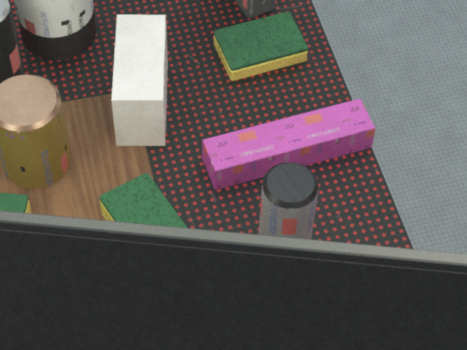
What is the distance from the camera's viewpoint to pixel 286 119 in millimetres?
1243

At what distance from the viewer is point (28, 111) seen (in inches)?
45.25

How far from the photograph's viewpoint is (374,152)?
2029 millimetres

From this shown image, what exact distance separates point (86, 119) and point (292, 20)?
0.882ft

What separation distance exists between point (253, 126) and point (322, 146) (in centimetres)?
7.7

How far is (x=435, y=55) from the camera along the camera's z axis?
7.090 feet

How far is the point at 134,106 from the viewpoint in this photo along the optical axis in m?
1.21

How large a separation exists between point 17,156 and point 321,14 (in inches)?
45.12

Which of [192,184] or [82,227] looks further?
[192,184]

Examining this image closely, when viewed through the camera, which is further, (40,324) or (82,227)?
(40,324)

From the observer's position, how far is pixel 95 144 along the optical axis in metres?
1.26

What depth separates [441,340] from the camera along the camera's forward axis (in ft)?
2.41

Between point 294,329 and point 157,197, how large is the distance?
46.6cm

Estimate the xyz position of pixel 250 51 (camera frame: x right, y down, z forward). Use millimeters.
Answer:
(20, -142, 1313)

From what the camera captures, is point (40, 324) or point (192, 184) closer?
point (40, 324)

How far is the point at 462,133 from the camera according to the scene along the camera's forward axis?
205.7 cm

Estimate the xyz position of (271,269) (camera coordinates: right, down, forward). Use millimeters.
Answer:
(23, 56, 681)

